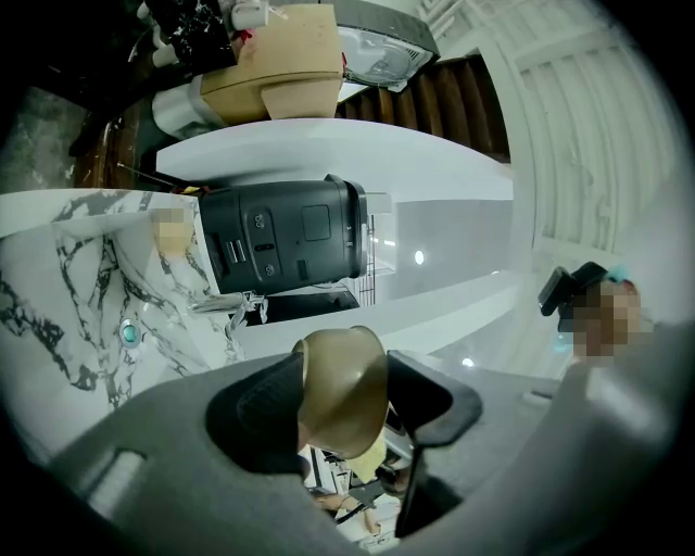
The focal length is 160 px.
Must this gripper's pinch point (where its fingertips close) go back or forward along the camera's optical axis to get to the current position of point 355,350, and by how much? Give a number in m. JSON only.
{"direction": "back", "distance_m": 0.021}

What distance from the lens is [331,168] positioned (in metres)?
0.94

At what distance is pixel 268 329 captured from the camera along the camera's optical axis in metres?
0.66

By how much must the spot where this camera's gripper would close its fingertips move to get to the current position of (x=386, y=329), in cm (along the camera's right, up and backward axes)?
(14.8, -16.9, -50.7)

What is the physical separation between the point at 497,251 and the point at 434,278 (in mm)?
1798

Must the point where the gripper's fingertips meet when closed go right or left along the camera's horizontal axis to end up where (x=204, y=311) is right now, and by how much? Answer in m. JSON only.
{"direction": "left", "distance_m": 0.296}

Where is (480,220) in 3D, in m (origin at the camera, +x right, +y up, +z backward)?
(3.056, 1.199, -3.027)

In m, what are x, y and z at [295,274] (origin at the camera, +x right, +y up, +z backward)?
(-0.250, -0.004, -0.788)

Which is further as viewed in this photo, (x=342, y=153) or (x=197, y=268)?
(x=342, y=153)

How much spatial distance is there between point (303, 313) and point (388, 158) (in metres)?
1.05

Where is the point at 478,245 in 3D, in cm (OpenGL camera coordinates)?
(316.5, 66.1, -328.2)

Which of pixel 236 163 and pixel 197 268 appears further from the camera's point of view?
pixel 236 163

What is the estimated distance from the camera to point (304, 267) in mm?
786

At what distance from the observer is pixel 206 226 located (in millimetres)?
577

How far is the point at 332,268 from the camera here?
2.760 feet

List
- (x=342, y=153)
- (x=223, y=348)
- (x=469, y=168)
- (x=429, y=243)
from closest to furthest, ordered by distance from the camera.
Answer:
(x=223, y=348) → (x=342, y=153) → (x=469, y=168) → (x=429, y=243)

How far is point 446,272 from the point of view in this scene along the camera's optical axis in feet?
13.18

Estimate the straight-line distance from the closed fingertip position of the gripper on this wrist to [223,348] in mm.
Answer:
436

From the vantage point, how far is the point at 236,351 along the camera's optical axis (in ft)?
1.20

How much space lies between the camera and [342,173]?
3.468ft

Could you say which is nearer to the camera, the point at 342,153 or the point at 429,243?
the point at 342,153

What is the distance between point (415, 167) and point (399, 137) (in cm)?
43.8

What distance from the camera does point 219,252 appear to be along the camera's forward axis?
639 millimetres

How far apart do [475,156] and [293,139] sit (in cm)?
106.5

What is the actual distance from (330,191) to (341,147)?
215mm

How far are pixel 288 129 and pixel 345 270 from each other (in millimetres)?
705

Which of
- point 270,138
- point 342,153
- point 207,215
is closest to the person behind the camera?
point 270,138
